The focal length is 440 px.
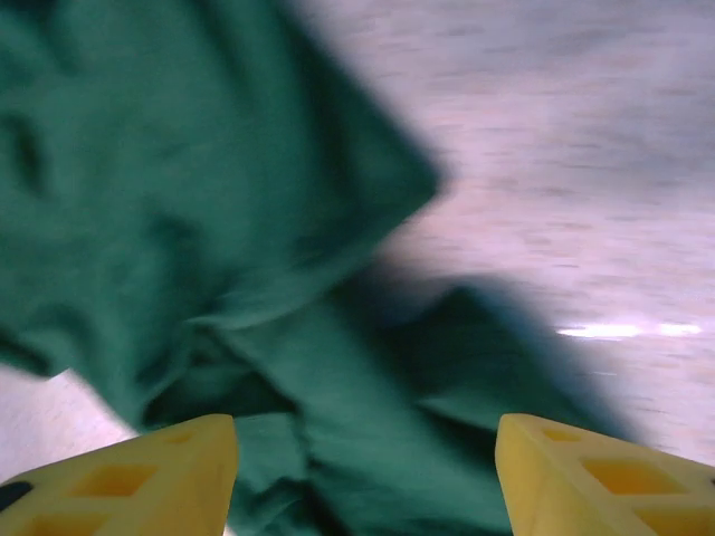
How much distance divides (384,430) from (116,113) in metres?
0.17

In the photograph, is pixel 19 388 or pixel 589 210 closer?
pixel 589 210

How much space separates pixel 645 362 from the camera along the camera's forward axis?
0.14m

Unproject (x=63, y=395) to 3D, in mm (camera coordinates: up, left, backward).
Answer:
(-93, 223, -326)

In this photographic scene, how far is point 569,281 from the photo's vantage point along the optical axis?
0.14 metres

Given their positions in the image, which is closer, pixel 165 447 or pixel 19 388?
pixel 165 447

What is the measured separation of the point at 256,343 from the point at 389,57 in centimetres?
11.6

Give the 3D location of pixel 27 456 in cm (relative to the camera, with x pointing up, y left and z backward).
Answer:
(-17.2, 31.1, -40.5)

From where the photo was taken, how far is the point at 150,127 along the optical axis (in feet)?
0.56

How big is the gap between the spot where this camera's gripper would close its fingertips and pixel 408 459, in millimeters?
103

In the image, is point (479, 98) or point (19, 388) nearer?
point (479, 98)

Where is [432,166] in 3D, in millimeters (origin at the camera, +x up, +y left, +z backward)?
(34, -24, -143)

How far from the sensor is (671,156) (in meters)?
0.12

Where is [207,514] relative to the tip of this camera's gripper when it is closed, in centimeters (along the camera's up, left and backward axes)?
(-0.9, 2.9, 1.5)

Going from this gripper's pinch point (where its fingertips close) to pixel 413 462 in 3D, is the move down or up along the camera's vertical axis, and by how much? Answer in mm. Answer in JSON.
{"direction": "down", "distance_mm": 46}

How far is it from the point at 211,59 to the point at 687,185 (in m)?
0.15

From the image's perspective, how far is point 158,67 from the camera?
6.14 inches

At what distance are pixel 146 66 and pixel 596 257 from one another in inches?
6.59

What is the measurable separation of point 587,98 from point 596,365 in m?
0.09

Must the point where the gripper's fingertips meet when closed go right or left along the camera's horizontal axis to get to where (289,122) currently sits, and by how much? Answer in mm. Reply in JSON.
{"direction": "left", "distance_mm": 25}

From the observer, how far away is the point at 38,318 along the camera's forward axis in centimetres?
23.9

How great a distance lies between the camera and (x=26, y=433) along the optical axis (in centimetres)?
38.6

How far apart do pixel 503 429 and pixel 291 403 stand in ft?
0.41

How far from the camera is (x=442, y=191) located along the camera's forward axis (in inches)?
5.69

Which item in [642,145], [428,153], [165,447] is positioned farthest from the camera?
[428,153]

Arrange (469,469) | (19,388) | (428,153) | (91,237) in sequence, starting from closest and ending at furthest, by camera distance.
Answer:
(428,153) < (469,469) < (91,237) < (19,388)

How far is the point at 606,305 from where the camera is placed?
0.448 feet
